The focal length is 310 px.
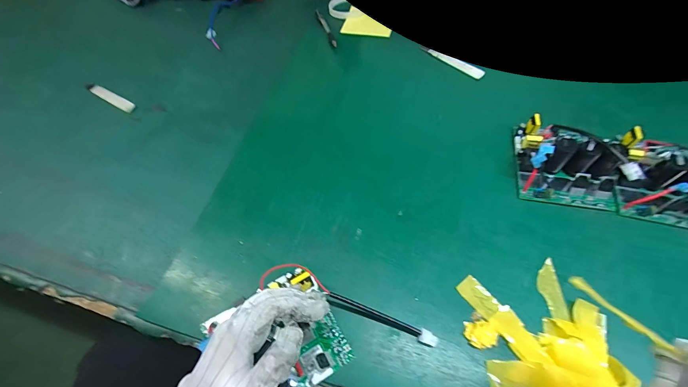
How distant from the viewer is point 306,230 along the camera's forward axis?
1.423 ft

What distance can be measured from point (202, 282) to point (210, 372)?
190mm

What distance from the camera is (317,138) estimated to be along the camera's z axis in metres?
0.53

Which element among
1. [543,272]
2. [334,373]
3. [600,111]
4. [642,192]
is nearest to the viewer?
[334,373]

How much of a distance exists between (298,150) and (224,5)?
0.47 metres

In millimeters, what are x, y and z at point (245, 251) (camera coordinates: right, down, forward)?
(-131, 78, 421)

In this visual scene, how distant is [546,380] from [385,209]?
0.845 ft

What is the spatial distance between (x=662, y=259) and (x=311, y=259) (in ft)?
1.46

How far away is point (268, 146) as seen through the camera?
49.9cm

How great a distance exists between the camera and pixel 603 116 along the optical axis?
50.6cm

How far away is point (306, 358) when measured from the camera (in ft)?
1.12

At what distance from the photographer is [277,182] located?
47.4cm

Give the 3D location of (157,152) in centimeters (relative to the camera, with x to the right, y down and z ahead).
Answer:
(-31.6, -6.9, 53.8)

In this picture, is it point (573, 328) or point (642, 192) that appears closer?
point (573, 328)

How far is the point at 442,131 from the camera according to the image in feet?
1.85

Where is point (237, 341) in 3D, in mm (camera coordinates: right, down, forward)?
(-82, 115, 246)

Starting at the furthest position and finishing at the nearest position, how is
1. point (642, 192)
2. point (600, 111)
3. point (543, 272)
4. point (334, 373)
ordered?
point (600, 111) > point (642, 192) > point (543, 272) > point (334, 373)

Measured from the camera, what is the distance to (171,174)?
0.49 meters

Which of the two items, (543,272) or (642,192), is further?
(642,192)

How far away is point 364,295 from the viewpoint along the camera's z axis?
38.2 cm

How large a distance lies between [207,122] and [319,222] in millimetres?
327

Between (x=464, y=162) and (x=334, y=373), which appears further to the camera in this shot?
(x=464, y=162)

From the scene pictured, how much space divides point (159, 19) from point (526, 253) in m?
0.93
